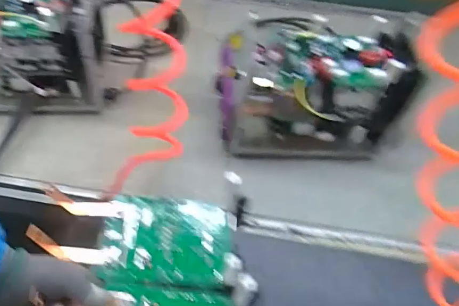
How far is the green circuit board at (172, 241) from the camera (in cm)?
50.9
